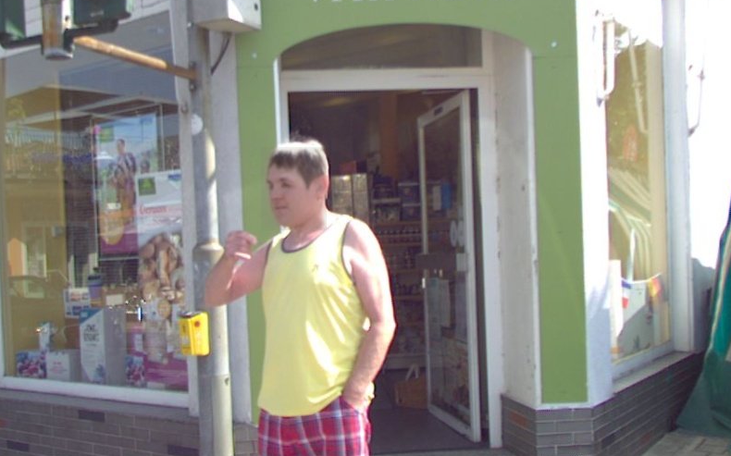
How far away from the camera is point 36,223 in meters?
6.33

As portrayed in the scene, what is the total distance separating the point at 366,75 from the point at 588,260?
154 centimetres

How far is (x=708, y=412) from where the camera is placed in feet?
23.1

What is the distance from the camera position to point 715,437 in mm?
6217

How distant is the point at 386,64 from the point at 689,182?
261 cm

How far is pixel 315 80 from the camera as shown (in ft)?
16.9

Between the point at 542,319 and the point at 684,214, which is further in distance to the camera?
the point at 684,214

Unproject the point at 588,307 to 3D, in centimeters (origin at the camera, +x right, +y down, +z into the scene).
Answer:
(113, 40, 489)

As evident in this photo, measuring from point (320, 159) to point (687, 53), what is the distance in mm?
4834

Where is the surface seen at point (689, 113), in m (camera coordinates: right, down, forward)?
(2.32, -0.80, 7.03)

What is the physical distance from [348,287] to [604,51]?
281 cm

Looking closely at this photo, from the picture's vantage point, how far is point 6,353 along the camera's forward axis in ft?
19.9

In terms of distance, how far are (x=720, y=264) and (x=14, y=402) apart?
200 inches

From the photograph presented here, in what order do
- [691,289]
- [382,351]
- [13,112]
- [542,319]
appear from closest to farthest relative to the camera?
[382,351] < [542,319] < [13,112] < [691,289]

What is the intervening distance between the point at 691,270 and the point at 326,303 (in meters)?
4.79

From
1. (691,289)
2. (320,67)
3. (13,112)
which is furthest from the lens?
(691,289)

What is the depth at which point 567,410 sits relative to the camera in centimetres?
486

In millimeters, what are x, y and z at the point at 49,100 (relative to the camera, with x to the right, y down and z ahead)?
(-2281, -893, 6482)

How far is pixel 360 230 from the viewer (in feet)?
9.98

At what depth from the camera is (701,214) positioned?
23.4 feet

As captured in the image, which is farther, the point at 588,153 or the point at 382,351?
the point at 588,153

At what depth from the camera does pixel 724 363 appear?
6.80 meters

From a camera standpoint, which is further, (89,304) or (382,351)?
(89,304)
